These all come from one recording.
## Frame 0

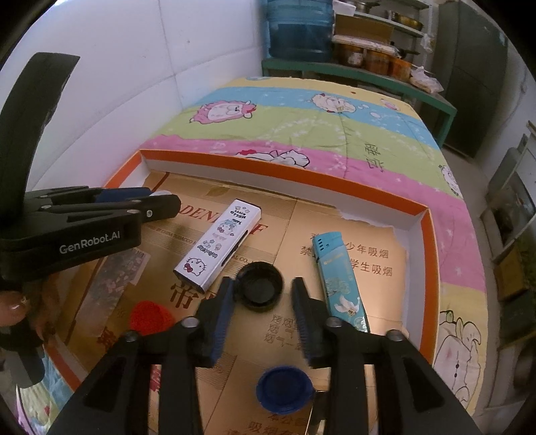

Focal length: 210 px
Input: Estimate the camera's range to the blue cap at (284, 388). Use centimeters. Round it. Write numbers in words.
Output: nine centimetres
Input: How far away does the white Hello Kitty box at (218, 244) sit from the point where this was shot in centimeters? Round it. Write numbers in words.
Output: fourteen centimetres
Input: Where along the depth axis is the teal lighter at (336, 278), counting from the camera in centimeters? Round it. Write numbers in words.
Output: twelve centimetres
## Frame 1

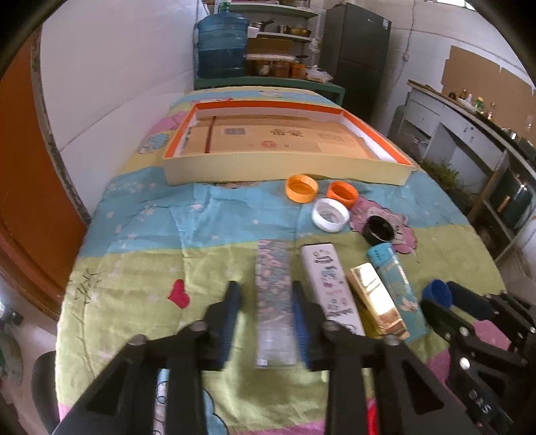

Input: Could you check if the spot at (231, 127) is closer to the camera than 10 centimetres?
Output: no
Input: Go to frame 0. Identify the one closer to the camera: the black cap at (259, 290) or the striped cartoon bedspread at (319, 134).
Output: the black cap
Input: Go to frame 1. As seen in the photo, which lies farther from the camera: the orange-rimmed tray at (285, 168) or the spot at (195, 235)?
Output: the orange-rimmed tray at (285, 168)
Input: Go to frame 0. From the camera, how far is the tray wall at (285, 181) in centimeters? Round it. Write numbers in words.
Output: seventeen centimetres
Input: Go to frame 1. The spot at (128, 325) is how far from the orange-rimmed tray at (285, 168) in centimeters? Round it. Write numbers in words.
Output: nineteen centimetres
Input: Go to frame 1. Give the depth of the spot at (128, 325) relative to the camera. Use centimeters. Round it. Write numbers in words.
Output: ten centimetres
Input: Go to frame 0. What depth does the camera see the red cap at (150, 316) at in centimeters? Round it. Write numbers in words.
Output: eleven centimetres
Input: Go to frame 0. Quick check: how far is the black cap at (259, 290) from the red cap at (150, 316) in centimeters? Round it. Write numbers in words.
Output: seven centimetres
